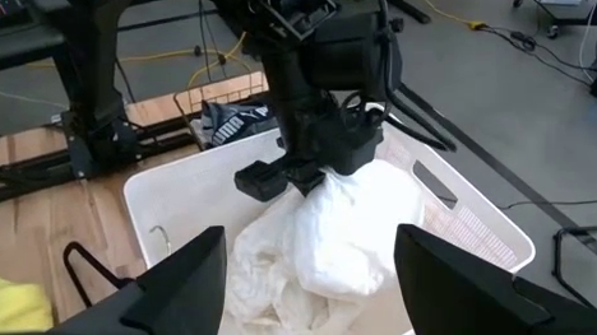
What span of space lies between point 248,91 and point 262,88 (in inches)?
1.34

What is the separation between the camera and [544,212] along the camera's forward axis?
6.194ft

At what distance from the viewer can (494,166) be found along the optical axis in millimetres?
2085

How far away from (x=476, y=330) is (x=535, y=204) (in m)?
2.12

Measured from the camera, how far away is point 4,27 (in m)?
1.00

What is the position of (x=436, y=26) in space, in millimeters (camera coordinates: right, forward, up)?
(1040, 3158, 1069)

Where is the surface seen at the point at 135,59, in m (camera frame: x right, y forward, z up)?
(-1.073, 2.659, 0.714)

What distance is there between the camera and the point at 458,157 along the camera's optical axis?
2123 millimetres

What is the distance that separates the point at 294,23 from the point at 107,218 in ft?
1.71

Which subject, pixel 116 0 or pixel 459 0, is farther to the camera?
pixel 459 0

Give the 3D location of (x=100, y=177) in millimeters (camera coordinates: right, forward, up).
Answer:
(-380, 768, -19)

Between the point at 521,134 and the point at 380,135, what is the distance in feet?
7.15

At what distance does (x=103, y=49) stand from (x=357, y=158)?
1.262 ft

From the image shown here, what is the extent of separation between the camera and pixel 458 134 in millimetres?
2253

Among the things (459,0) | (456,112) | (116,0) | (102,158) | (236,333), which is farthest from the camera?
(459,0)

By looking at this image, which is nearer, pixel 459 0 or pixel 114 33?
pixel 114 33

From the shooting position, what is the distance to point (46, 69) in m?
2.58

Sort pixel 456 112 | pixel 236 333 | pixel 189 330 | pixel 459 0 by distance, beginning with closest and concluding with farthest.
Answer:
1. pixel 189 330
2. pixel 236 333
3. pixel 456 112
4. pixel 459 0

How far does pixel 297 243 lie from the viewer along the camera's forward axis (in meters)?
0.46

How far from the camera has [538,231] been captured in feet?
5.93

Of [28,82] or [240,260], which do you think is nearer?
[240,260]

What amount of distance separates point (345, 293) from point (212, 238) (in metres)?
0.39

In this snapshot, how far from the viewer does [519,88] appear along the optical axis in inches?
102.84
